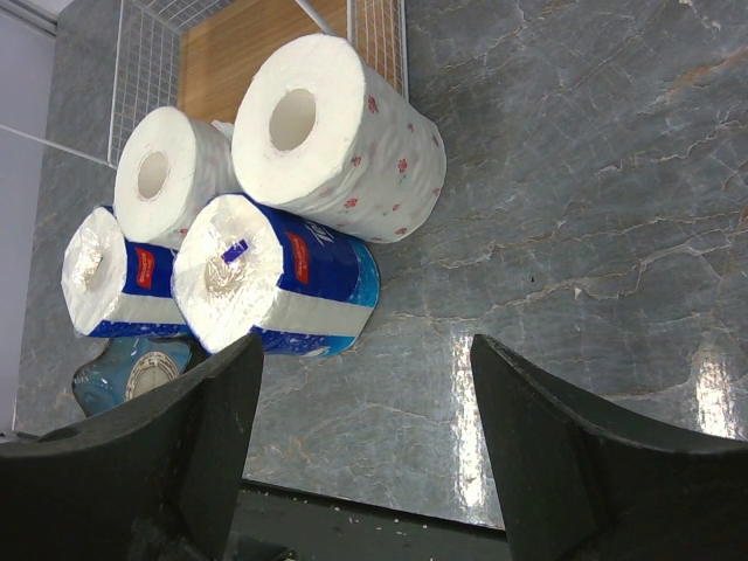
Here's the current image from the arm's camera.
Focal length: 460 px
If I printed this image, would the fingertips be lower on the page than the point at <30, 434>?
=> no
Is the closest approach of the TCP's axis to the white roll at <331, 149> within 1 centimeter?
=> no
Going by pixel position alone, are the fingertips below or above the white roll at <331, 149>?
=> below
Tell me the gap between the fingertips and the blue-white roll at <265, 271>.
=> about 14.5 centimeters
